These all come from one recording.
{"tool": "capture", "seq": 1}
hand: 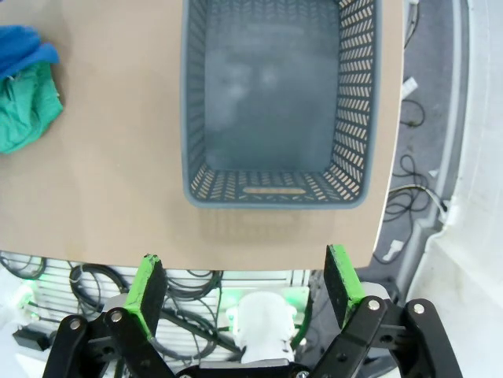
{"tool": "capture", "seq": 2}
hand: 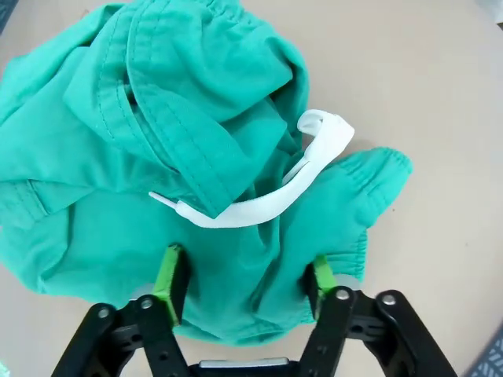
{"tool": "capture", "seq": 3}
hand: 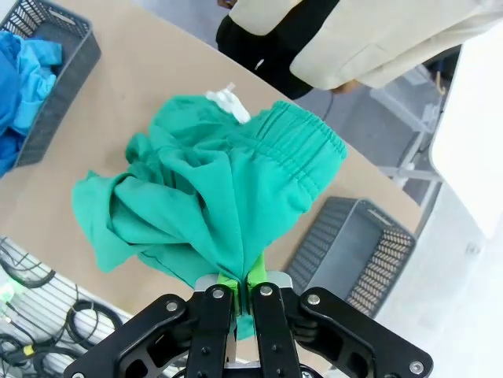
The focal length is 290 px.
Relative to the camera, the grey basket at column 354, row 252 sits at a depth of 26 inches.
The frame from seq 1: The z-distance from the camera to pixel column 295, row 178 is 17 inches.
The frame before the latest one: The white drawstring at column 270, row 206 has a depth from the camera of 4 inches.
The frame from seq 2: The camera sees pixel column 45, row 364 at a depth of 8 inches.
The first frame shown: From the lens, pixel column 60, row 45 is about 15 inches away.
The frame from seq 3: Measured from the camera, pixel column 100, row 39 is 20 inches away.
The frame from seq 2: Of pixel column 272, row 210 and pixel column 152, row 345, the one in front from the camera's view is pixel column 152, row 345.
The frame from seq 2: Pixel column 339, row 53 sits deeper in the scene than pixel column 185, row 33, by 3 inches.
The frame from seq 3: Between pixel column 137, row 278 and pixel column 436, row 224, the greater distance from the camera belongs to pixel column 436, row 224.
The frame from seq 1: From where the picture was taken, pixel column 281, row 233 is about 19 inches away.
